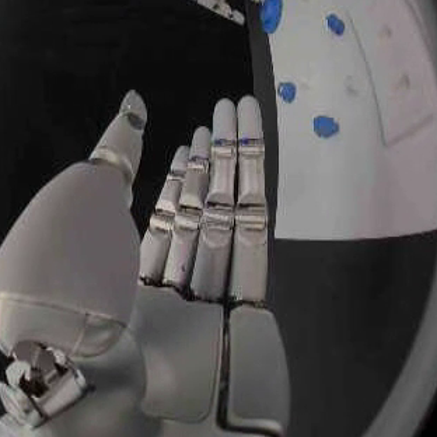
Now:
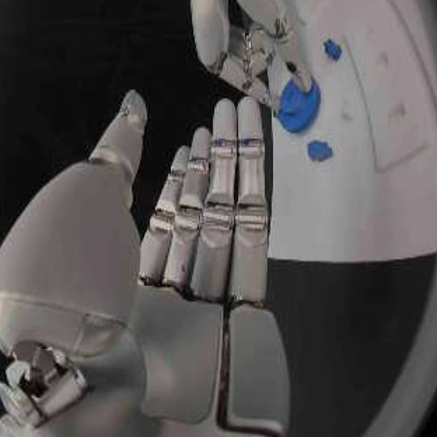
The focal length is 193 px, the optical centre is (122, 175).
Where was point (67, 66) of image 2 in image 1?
[68, 56]
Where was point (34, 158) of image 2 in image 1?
[38, 150]
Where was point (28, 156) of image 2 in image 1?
[32, 148]
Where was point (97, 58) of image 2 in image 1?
[97, 46]
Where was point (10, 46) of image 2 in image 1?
[9, 41]
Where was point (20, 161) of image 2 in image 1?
[24, 154]
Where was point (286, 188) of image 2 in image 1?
[292, 167]
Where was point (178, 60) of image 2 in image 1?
[179, 45]
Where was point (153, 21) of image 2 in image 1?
[153, 6]
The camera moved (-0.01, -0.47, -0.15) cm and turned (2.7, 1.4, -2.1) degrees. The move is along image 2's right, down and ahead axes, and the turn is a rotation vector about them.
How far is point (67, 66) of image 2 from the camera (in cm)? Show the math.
Match in image 1: (68, 56)
Lens distortion: too large to triangulate
Depth by eye ≈ 79.9 cm
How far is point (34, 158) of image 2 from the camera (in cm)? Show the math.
Match in image 1: (38, 150)
Lens distortion: too large to triangulate
Depth by eye ≈ 69.7 cm
